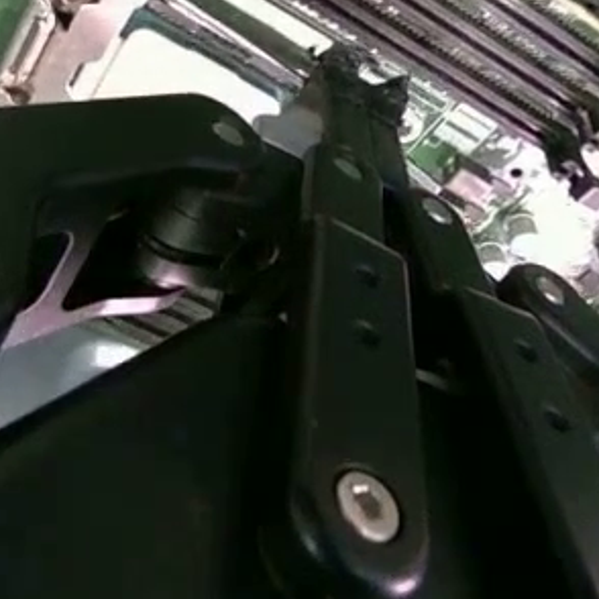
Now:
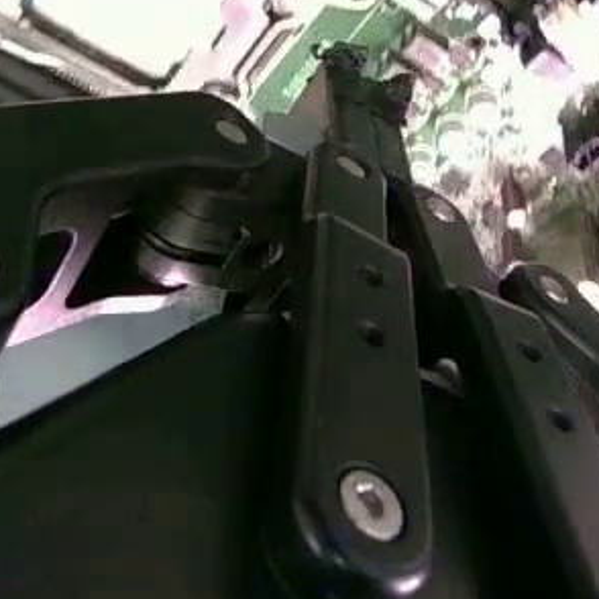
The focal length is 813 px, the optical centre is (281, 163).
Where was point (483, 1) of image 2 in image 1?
[527, 135]
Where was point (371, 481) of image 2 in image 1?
on the gripper
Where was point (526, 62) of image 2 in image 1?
[576, 197]
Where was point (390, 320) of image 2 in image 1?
on the gripper
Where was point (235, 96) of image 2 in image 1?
hidden
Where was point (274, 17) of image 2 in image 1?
hidden
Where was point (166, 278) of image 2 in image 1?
on the gripper
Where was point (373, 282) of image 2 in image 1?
on the gripper
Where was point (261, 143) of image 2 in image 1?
on the gripper
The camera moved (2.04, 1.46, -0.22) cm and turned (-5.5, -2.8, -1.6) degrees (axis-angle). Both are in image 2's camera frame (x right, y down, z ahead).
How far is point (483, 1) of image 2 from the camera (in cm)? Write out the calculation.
In image 1: (527, 135)
Lens distortion: small
With the camera's turn undone = (527, 135) rotated by (5.5, 2.8, 1.6) degrees = (575, 63)
Shift in x = 575 - 483 = 92 px
Pixels from centre = 575 - 281 = 294 px
Depth = (focal length * move right - pixels from centre * move ahead) / shift = (813 * 2.04 - 294 * (-0.22)) / 92 = (1658.52 - (-64.68)) / 92 = 1723.2 / 92 = 18.7 cm
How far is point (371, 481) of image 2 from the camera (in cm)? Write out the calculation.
In image 1: it moves with the camera, so can't triangulate
Estimated depth: about 6.4 cm
